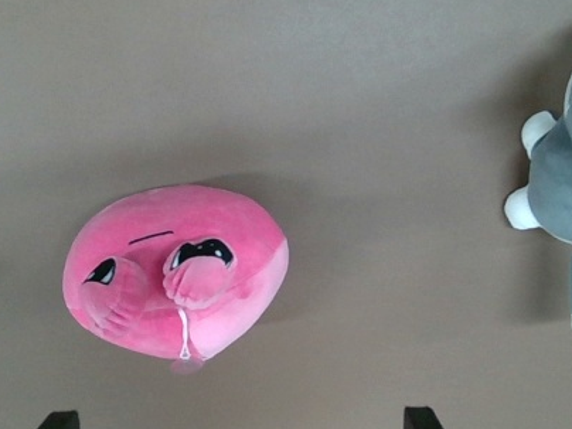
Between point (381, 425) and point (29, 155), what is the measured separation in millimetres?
459

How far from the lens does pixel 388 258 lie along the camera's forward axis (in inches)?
21.59

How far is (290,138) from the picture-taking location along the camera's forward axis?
51.8cm

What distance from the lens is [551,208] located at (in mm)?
477

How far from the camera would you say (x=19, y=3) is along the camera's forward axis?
19.12 inches

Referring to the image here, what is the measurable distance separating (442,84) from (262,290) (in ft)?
0.834

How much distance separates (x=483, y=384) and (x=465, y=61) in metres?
0.335

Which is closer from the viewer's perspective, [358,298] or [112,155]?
[112,155]

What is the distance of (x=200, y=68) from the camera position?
502mm

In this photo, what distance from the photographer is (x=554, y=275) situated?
555mm

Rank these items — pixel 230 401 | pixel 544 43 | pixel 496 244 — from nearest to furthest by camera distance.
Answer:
pixel 544 43, pixel 496 244, pixel 230 401

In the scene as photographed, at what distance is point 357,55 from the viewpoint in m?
0.501

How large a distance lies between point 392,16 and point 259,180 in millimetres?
192

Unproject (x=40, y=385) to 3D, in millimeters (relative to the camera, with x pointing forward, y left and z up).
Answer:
(578, 263, -183)

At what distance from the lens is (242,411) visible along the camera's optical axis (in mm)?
589

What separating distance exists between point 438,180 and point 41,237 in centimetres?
39.3

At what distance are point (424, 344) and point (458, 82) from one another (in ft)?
0.873

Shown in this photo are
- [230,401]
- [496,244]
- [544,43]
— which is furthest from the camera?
[230,401]

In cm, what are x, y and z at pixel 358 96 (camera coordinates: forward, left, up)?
(51.0, -6.7, 10.9)

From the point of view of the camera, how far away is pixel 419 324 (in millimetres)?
567

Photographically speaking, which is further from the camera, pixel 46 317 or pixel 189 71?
pixel 46 317

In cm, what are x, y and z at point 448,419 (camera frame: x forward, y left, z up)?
(59.5, -17.6, -22.4)
